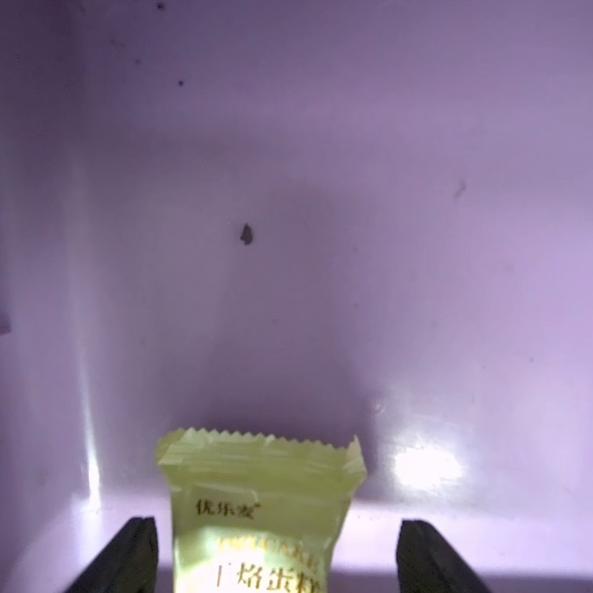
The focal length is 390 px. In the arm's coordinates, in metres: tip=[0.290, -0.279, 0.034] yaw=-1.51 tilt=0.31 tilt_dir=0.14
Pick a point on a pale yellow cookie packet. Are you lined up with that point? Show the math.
Pale yellow cookie packet: pixel (256, 529)
Going straight down, the gripper lands at: (279, 536)
Offset right in the image ~ -0.006 m
Offset up in the image ~ 0.001 m
Image right, in the arm's axes = (cos(yaw), sin(yaw)) = (cos(-1.51), sin(-1.51)) = (0.061, -0.998)
Image up, in the arm's axes = (-sin(yaw), cos(yaw)) = (0.998, 0.061)
Move = offset right * image right + offset up * image up = -0.006 * (0.061, -0.998) + 0.001 * (0.998, 0.061) = (0.001, 0.006) m
Target = tip + move = (0.290, -0.279) + (0.001, 0.006) = (0.291, -0.273) m
Distance to move = sqrt(0.001**2 + 0.006**2) = 0.006 m
Lined up (within 0.02 m)? 0.006 < 0.02, so yes
